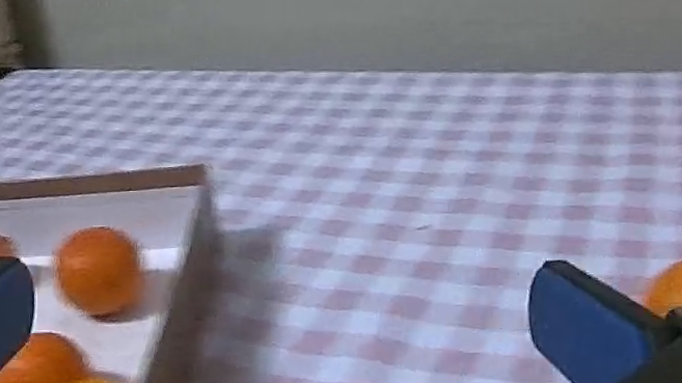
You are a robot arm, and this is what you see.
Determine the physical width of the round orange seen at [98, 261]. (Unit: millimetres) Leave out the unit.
38
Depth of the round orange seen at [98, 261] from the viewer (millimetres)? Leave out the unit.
323
